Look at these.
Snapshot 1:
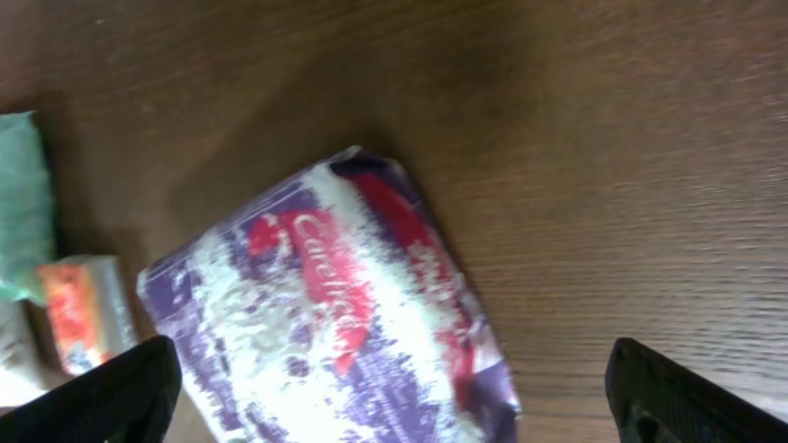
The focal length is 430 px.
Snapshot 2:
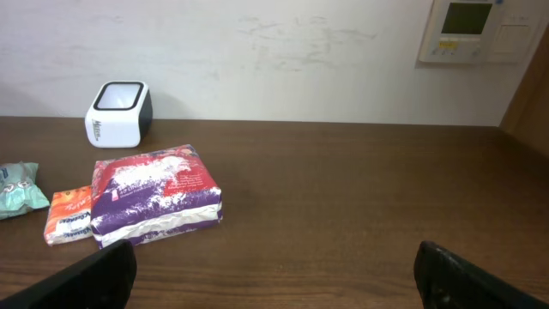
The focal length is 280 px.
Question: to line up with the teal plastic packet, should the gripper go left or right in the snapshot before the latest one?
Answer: Left.

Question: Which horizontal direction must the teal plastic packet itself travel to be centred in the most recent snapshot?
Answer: Right.

